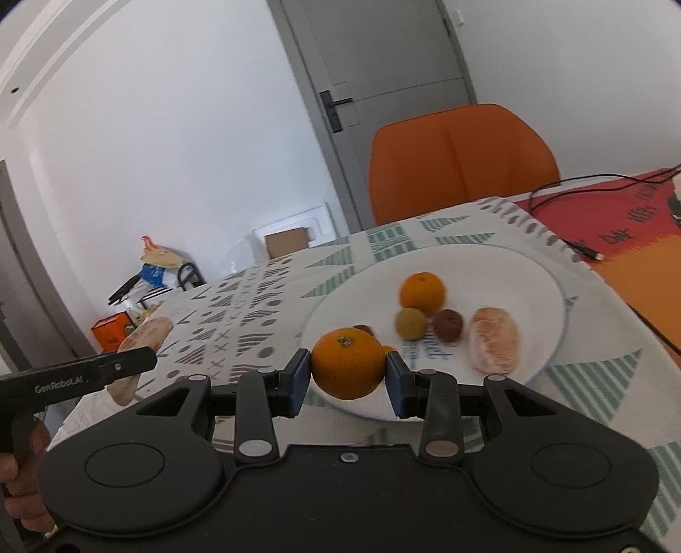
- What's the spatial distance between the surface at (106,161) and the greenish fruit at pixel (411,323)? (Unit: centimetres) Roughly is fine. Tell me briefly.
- Just about 225 cm.
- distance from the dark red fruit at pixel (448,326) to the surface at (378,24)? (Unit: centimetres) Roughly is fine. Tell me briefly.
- 170 cm or so.
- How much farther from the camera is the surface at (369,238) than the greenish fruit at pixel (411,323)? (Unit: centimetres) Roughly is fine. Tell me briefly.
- Depth difference is 25 cm.
